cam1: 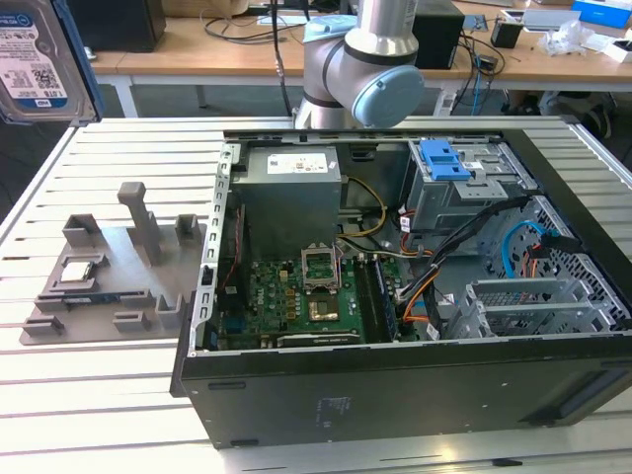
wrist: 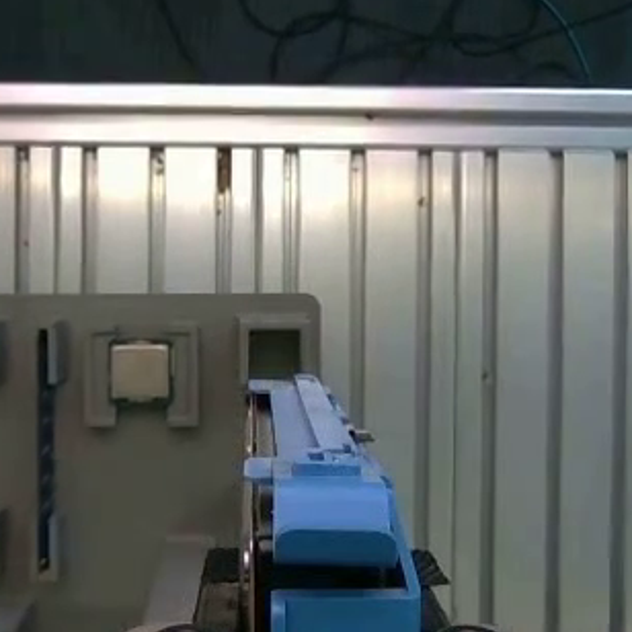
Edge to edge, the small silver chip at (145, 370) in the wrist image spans 4 cm.
